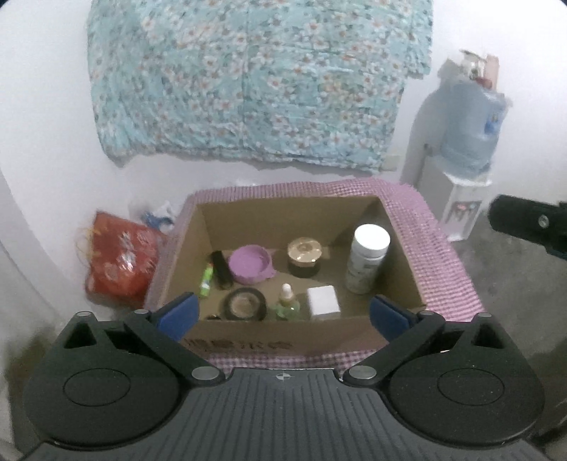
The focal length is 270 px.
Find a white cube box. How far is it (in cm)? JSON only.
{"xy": [323, 301], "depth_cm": 36.0}
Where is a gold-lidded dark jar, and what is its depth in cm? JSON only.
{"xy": [304, 256], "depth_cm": 40.6}
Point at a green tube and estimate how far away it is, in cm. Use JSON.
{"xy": [205, 281], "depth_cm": 40.8}
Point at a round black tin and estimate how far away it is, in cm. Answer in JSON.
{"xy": [245, 304], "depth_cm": 38.3}
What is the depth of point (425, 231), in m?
0.490
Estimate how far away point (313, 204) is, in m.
0.413
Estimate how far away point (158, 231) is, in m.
0.989
